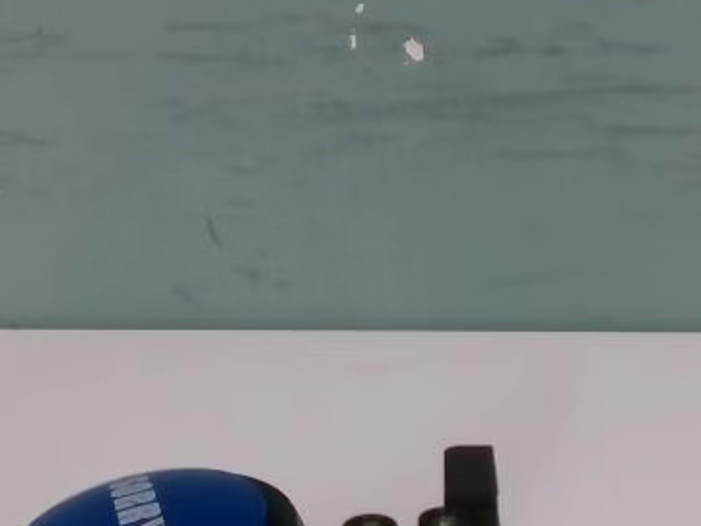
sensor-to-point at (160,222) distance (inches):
21.8
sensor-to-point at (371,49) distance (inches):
19.4
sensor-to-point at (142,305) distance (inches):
22.5
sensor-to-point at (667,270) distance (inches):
18.8
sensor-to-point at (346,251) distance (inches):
20.7
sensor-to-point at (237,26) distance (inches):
20.1
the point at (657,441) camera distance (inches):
15.4
